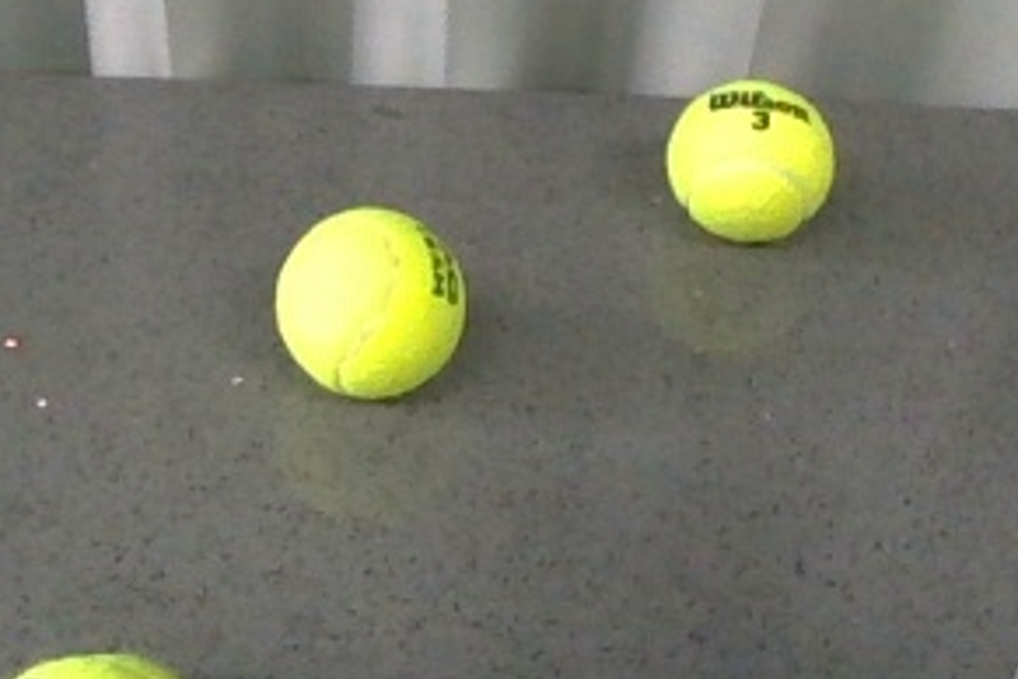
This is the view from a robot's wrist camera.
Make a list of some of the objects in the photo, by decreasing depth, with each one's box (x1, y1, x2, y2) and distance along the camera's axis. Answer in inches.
- yellow tennis ball: [668, 80, 836, 242], 23.2 in
- yellow tennis ball: [276, 206, 465, 399], 18.8 in

